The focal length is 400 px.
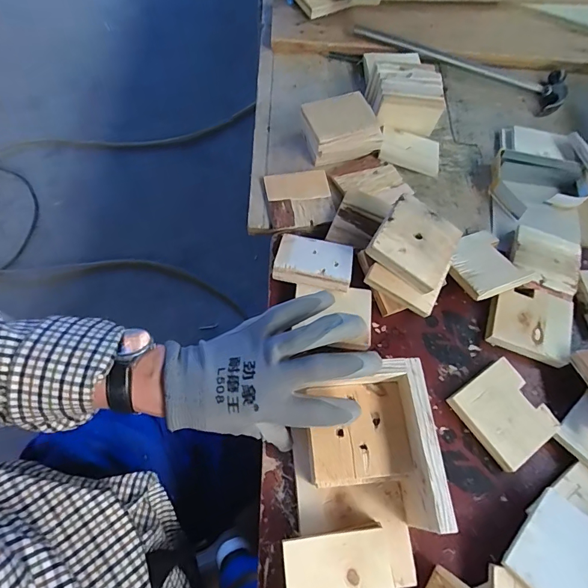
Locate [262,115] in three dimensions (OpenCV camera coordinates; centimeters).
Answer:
(-4.8, -27.3, 61.8)

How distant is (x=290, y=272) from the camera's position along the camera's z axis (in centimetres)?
46.8

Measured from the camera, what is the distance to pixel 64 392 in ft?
1.01

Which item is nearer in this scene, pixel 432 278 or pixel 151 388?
pixel 151 388

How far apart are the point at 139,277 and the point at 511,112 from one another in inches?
38.41

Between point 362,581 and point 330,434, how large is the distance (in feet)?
0.40

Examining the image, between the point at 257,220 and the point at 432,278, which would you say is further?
the point at 257,220

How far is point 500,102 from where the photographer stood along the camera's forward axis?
0.66m

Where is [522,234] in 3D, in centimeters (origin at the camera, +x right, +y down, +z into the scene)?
(30.4, -8.0, 53.7)

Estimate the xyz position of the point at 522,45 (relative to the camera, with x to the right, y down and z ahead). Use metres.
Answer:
(0.389, -0.423, 0.687)

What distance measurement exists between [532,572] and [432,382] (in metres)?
0.19

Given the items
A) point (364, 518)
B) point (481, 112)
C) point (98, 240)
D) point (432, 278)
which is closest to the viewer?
point (364, 518)

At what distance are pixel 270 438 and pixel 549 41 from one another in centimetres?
78.8

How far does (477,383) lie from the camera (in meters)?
0.45

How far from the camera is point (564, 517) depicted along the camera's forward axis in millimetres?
381

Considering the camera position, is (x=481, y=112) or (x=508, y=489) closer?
(x=508, y=489)

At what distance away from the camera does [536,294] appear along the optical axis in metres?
0.50

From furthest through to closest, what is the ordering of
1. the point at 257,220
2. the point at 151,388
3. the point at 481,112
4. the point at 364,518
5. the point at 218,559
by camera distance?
the point at 218,559
the point at 481,112
the point at 257,220
the point at 364,518
the point at 151,388

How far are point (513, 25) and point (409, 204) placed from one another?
0.49m

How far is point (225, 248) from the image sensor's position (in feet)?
4.22

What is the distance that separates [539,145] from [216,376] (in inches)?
22.83

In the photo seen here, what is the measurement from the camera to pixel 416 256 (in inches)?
18.15

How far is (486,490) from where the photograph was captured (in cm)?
41.7
